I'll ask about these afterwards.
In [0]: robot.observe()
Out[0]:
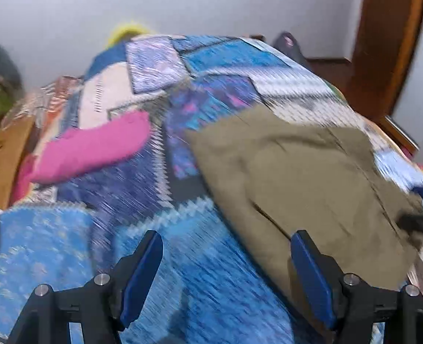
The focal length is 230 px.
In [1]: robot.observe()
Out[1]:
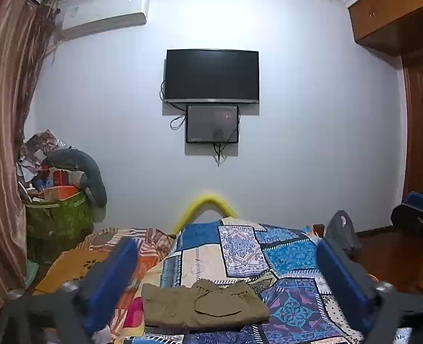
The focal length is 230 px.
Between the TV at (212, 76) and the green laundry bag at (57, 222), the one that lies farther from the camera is the TV.
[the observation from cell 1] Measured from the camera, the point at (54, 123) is 168 centimetres away.
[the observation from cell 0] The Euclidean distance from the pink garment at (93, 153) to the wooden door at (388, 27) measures 235 centimetres.
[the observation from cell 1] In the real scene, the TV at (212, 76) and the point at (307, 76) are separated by 84 centimetres, point to point.
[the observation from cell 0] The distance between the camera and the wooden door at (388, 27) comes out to 124 centimetres.
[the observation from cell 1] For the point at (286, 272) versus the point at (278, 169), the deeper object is the point at (278, 169).
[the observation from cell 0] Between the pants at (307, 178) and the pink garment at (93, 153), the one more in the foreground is the pants.
